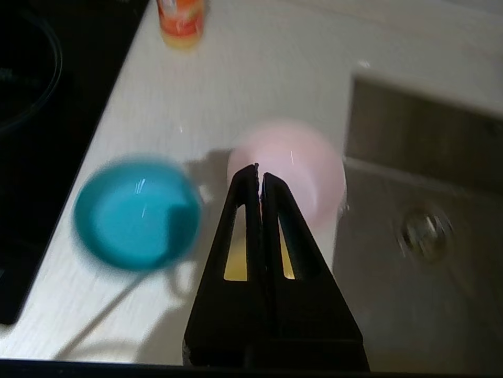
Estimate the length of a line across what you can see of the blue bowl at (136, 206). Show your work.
Physical size ≈ 10.3 cm
Opposite edges: (136, 158), (136, 270)
Size in the image = 270 − 158 = 112 px
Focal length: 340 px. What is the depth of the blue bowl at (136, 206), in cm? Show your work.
Distance from the camera = focal length × physical size ÷ size in the image = 340 × 10.3 ÷ 112 = 31.3 cm
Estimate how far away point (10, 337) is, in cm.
27.0
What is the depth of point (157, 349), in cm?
29.2
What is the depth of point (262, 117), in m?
0.382
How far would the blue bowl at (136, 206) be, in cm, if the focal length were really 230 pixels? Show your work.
Distance from the camera = focal length × physical size ÷ size in the image = 230 × 10.3 ÷ 112 = 21.2 cm
